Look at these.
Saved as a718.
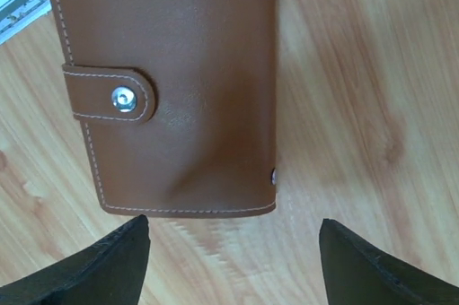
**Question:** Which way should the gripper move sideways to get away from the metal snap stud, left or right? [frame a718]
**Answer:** right

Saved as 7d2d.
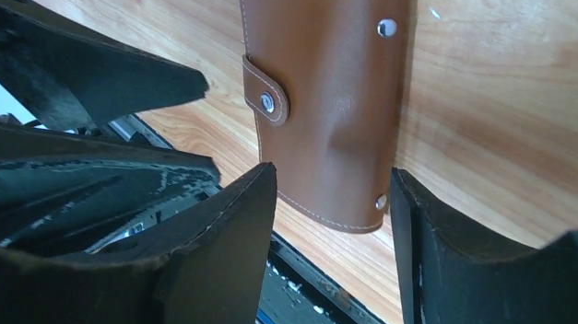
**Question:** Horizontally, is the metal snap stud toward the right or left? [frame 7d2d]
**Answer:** right

